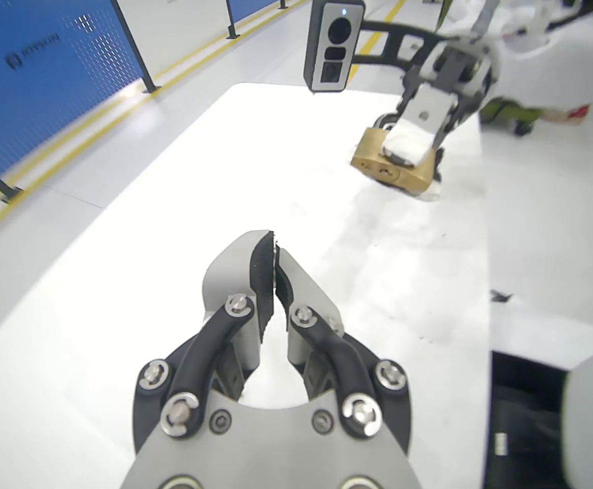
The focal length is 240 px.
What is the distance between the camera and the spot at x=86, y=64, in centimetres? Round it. It's roughly 157 centimetres from the lens.
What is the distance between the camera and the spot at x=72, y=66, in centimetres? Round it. It's roughly 149 centimetres from the lens.
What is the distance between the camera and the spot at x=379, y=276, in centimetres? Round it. It's roughly 31 centimetres from the lens.
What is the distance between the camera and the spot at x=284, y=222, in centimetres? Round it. It's roughly 37 centimetres from the lens.
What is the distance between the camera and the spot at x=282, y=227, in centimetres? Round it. It's roughly 36 centimetres from the lens.
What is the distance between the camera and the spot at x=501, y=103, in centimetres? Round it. It's roughly 135 centimetres from the lens.
